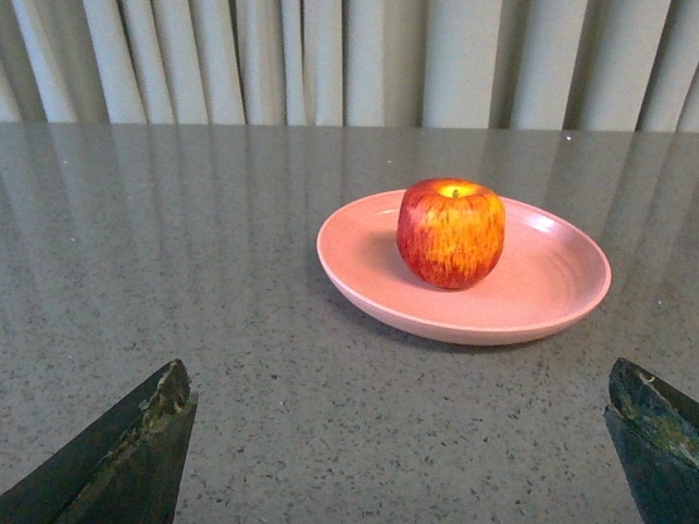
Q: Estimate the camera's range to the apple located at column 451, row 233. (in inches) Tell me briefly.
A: 11.8 inches.
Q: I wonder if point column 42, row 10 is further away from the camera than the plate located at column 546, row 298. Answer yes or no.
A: yes
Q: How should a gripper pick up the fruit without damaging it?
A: Grip it gently around its sides, using just enough force to lift it without bruising it.
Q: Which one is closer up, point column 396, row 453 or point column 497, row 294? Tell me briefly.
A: Point column 396, row 453 is closest.
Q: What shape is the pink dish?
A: Round and shallow
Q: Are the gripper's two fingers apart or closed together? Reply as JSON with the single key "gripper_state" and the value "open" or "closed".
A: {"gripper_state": "open"}
